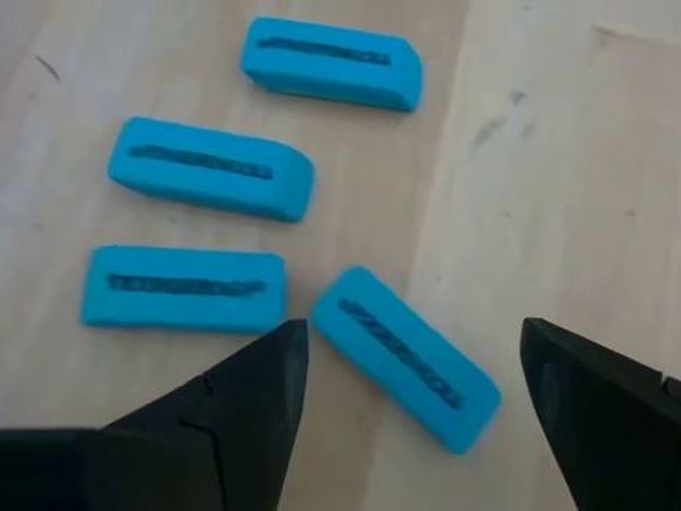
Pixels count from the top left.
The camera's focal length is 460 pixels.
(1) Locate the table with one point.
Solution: <651, 156>
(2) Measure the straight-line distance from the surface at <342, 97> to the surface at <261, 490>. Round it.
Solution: 0.12 m.
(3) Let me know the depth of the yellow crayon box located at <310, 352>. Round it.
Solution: Not in the image.
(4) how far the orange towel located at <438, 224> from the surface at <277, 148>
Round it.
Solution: Not in this picture.
